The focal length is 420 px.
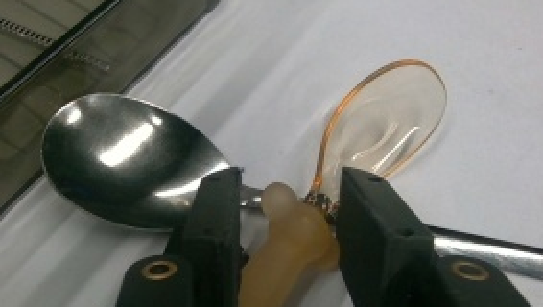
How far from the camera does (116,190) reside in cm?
10.1

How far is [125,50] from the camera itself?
0.12 metres

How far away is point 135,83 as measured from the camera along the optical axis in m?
0.13

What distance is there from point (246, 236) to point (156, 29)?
0.232 ft

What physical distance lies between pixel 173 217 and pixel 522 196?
0.10m

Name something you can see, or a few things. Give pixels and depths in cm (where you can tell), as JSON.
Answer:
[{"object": "metal spoon", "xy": [125, 160], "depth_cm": 10.0}, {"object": "clear amber plastic spoon", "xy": [384, 114]}]

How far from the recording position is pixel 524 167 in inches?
4.91

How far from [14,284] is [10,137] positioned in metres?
0.04

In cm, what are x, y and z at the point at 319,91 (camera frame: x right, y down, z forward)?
(1.5, -2.0, 13.6)

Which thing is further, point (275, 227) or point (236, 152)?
point (236, 152)

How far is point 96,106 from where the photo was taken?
102 millimetres

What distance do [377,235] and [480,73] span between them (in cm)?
9.5

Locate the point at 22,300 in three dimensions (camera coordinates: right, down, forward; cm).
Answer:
(-6.4, 3.7, 10.1)

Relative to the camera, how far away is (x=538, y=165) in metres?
0.12

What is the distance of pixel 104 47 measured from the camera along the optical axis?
0.367 feet

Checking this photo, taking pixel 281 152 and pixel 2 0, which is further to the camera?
pixel 2 0

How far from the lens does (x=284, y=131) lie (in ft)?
0.42

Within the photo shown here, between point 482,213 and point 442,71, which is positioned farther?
point 442,71
